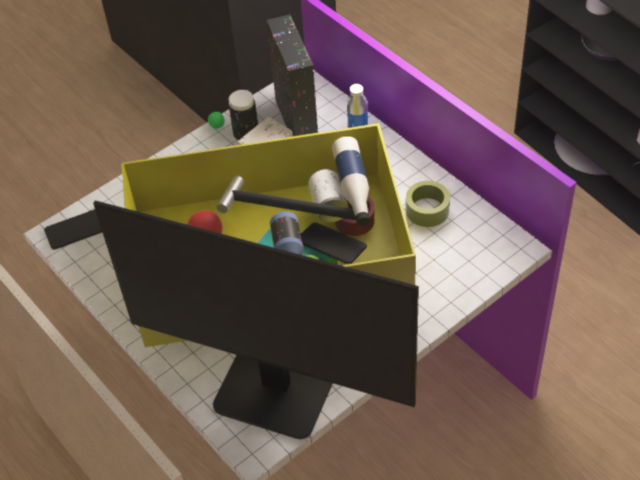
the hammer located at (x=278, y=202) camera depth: 8.2 feet
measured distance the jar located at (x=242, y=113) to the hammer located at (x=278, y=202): 1.1 feet
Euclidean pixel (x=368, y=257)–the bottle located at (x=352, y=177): 0.7 feet
